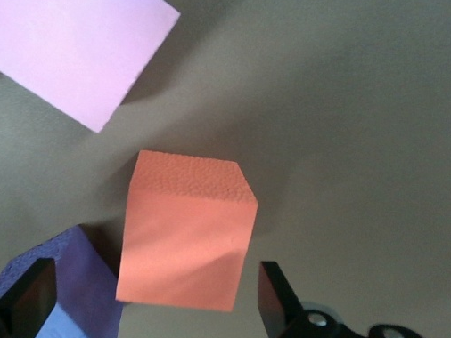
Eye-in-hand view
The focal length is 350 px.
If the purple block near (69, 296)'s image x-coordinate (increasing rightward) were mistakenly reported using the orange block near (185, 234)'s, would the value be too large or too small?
Too large.
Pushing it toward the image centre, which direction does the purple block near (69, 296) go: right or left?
Right.
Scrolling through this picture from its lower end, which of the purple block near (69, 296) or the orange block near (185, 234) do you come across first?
The purple block.
